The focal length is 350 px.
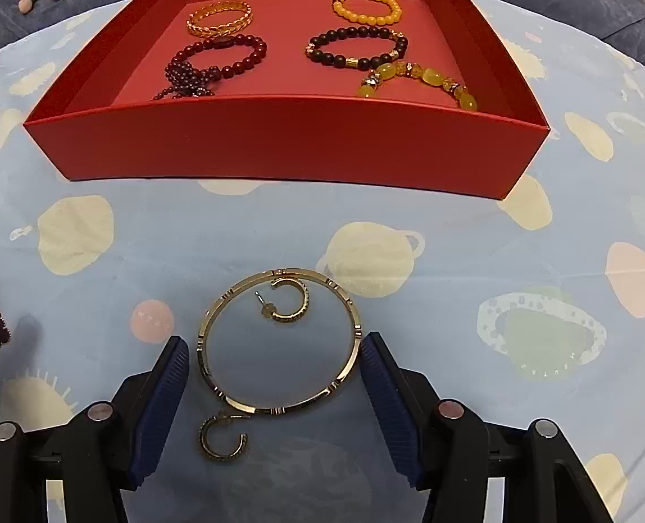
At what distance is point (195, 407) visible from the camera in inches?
4.50

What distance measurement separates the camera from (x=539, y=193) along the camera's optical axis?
0.513ft

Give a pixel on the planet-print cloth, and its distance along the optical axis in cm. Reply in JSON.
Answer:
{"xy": [496, 272], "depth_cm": 13.8}

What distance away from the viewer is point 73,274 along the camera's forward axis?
0.14 metres

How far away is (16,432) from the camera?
0.05 meters

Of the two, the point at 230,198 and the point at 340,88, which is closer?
the point at 230,198

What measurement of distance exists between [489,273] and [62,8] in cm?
108.8

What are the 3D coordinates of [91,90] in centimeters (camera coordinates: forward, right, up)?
(16.4, -14.1, 10.9)

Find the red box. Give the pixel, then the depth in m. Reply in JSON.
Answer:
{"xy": [272, 142], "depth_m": 0.133}

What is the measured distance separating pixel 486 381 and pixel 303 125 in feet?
0.39

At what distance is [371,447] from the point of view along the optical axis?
0.359 ft

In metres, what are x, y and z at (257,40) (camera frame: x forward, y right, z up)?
(0.206, -0.040, 0.155)

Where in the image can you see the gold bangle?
[281, 340]

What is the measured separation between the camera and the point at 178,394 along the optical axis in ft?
0.34

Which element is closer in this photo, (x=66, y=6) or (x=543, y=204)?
(x=543, y=204)

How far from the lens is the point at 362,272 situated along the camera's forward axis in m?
0.14

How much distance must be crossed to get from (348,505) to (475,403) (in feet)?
0.19

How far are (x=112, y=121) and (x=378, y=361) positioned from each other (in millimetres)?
140

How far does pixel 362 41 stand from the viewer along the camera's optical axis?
21.2 cm
